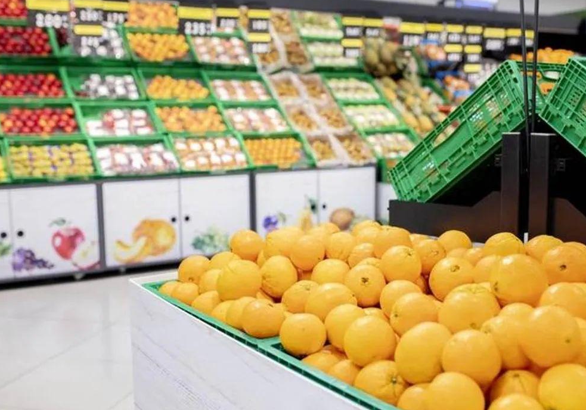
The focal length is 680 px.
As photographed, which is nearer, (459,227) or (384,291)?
(384,291)

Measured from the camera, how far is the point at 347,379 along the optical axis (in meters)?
1.57

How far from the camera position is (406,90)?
31.0 feet

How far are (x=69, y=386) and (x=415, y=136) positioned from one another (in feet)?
19.5

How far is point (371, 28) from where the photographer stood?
8.28m

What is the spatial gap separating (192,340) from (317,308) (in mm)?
450

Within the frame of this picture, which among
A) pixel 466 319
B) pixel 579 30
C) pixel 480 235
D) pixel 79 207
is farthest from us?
pixel 579 30

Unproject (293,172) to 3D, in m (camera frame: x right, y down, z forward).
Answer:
(0.01, -0.35, 7.27)

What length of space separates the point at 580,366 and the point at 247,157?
5.99 meters

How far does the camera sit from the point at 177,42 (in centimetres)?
778

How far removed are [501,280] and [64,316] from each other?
419 centimetres

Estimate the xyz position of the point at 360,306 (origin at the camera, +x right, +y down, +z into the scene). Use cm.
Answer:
(20, 29, 193)

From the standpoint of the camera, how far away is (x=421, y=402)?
1362 millimetres

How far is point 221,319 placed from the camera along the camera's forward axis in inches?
78.8

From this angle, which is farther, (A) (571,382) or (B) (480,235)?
(B) (480,235)

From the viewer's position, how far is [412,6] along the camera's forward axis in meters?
8.89

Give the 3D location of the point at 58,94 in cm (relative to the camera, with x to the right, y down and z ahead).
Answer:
(-241, -114, 698)

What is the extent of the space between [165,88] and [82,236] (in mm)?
2154

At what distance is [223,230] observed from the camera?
6.95 m

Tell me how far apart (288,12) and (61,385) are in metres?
6.42

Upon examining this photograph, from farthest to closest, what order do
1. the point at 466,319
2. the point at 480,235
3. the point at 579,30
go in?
the point at 579,30, the point at 480,235, the point at 466,319

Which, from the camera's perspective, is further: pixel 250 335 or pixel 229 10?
pixel 229 10

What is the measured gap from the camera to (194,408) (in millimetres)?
2054
